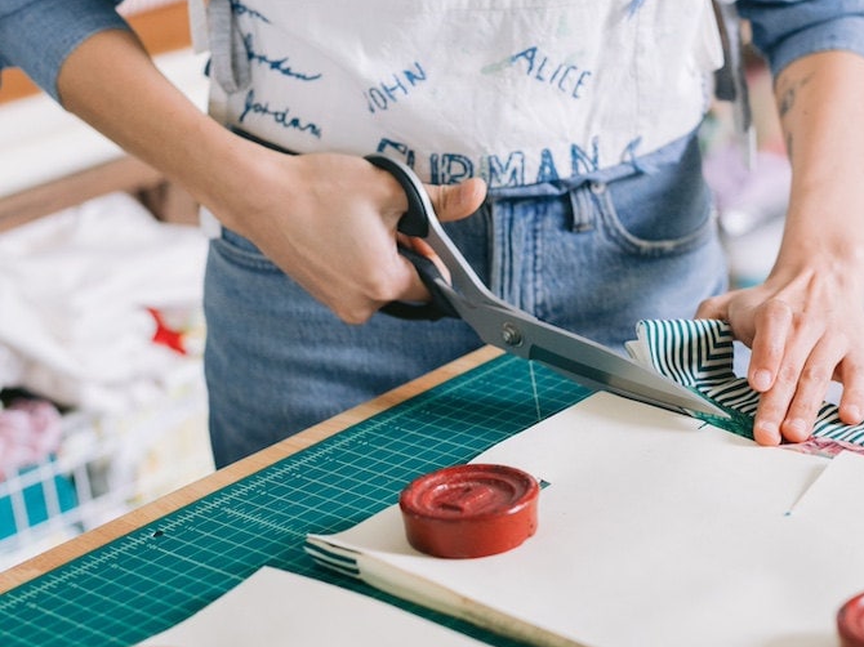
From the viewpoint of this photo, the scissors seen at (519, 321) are 1.5 metres away.
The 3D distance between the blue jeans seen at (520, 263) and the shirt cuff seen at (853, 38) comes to 0.3 metres.
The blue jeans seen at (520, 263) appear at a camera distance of 1.6 metres.
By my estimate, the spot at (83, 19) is 1.6 metres from the camera.
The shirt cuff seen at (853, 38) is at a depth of 1.7 metres.
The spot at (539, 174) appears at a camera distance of 1.6 metres.
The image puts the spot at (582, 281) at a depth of 1.7 metres.
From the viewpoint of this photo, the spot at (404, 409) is 1.6 metres away.
